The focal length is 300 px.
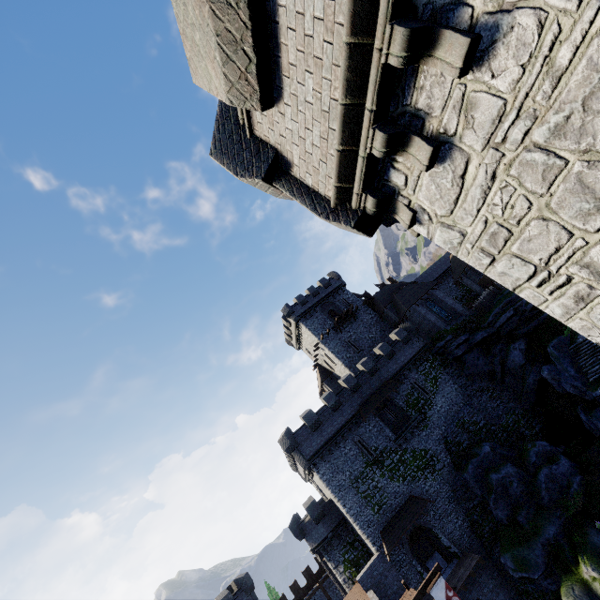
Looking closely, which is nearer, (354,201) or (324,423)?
(354,201)

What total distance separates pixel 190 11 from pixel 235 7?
101cm

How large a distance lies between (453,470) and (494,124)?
114 ft

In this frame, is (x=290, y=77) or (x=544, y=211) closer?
(x=544, y=211)

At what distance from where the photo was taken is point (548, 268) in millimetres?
3439

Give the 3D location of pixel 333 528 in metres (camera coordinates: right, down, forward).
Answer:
(3.39, 23.22, 30.52)

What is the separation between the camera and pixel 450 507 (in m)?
27.7

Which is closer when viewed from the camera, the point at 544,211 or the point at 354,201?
the point at 544,211

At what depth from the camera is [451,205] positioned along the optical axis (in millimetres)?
3936

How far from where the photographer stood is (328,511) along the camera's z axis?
3136cm

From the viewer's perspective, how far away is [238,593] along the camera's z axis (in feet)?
111

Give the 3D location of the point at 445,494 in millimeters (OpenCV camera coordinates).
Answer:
(13735, 18328, 28266)

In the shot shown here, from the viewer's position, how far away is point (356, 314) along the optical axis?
46.2 metres

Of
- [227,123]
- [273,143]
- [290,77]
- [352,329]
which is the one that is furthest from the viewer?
[352,329]

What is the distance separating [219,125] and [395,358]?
111 feet

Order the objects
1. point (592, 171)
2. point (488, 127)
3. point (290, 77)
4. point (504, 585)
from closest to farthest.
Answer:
1. point (592, 171)
2. point (488, 127)
3. point (290, 77)
4. point (504, 585)

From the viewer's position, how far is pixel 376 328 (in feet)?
147

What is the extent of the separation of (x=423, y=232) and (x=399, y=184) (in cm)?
87

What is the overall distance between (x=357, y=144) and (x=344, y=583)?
3989 centimetres

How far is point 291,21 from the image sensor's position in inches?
150

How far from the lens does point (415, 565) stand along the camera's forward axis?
2528cm

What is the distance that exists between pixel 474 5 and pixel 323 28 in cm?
162

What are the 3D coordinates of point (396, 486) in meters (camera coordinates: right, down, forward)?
(9.21, 17.83, 28.75)
